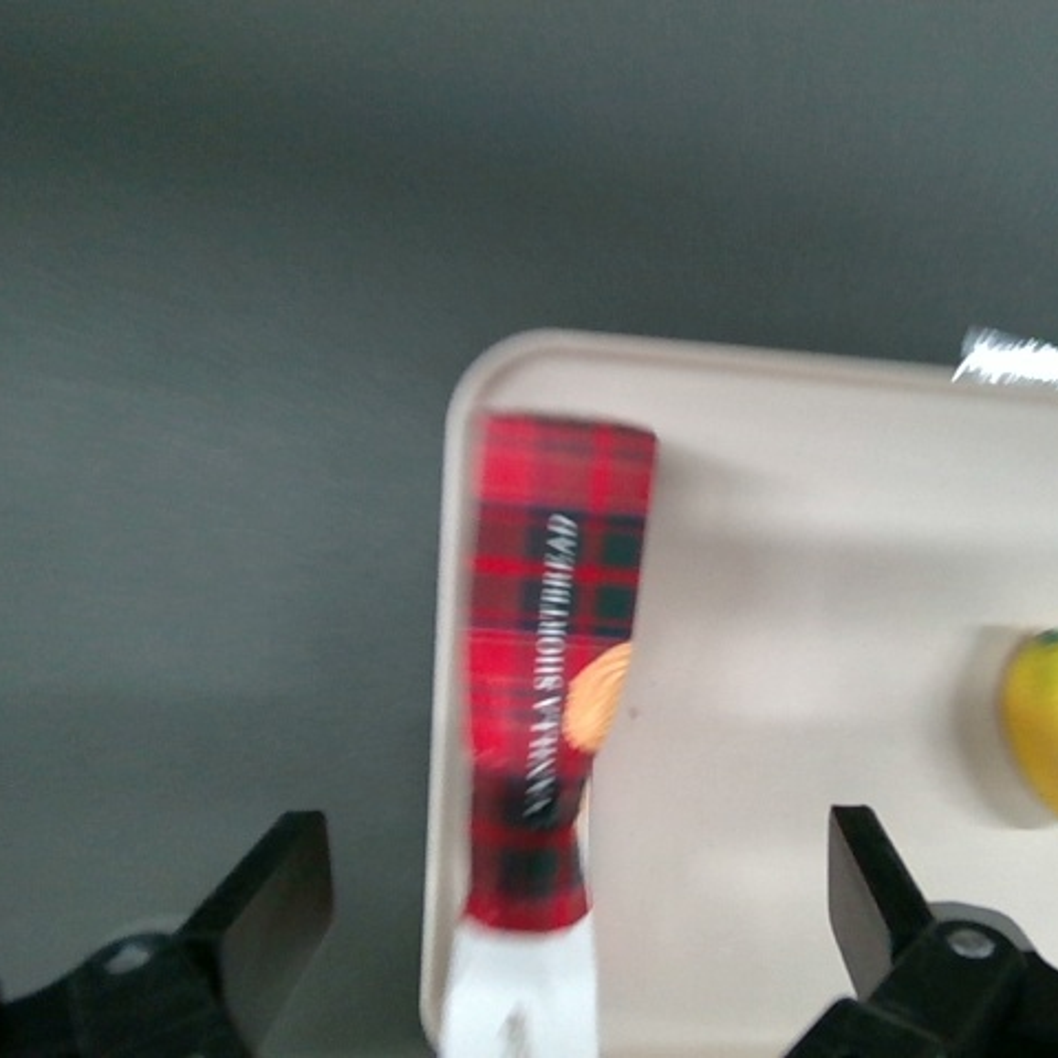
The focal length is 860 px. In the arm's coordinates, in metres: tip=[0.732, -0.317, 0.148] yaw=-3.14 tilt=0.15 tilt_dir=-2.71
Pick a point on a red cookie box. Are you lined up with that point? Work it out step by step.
Red cookie box: pixel (554, 719)
Where the gripper would land: (562, 755)
Offset right in the picture ≈ -0.002 m
Offset up in the picture ≈ 0.008 m
Picture right, in the arm's axes = (cos(yaw), sin(yaw)) = (cos(-3.14), sin(-3.14)) = (-1.000, -0.002)
Picture up, in the arm's axes = (-sin(yaw), cos(yaw)) = (0.002, -1.000)
Move = offset right * picture right + offset up * picture up = -0.002 * (-1.000, -0.002) + 0.008 * (0.002, -1.000) = (0.002, -0.008) m
New position = tip + move = (0.732, -0.317) + (0.002, -0.008) = (0.734, -0.325) m
Distance to move = sqrt(0.002^2 + (-0.008)^2) = 0.008 m
Lined up (within 0.02 m)? 0.008 < 0.02, so yes
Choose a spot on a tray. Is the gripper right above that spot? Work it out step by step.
Tray: pixel (827, 554)
Where the gripper would land: (562, 755)
Offset right in the picture ≈ 0.101 m
Offset up in the picture ≈ 0.032 m
Picture right, in the arm's axes = (cos(yaw), sin(yaw)) = (cos(-3.14), sin(-3.14)) = (-1.000, -0.002)
Picture up, in the arm's axes = (-sin(yaw), cos(yaw)) = (0.002, -1.000)
Move = offset right * picture right + offset up * picture up = 0.101 * (-1.000, -0.002) + 0.032 * (0.002, -1.000) = (-0.101, -0.032) m
New position = tip + move = (0.732, -0.317) + (-0.101, -0.032) = (0.631, -0.349) m
Distance to move = sqrt((-0.101)^2 + (-0.032)^2) = 0.106 m
Lined up (within 0.02 m)? 0.106 >= 0.02, so no
